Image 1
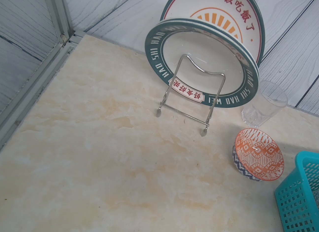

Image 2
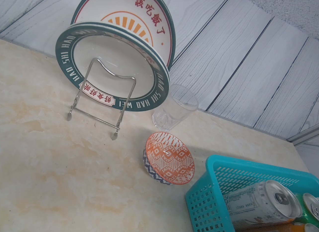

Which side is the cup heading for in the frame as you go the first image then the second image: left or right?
left
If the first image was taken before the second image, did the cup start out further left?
no
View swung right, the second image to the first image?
no
